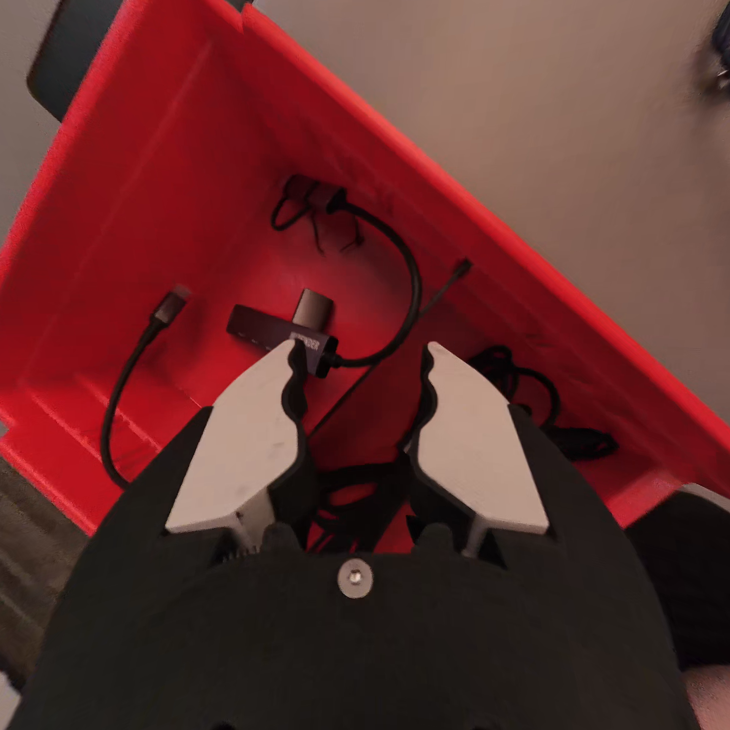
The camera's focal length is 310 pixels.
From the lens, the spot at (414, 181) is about 10.5 centimeters away.
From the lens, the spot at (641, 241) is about 17.8 centimeters away.
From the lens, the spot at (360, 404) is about 21.7 centimeters away.
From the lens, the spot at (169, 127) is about 13.3 centimeters away.
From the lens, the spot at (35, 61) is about 21.8 centimeters away.
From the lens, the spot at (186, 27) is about 11.3 centimeters away.
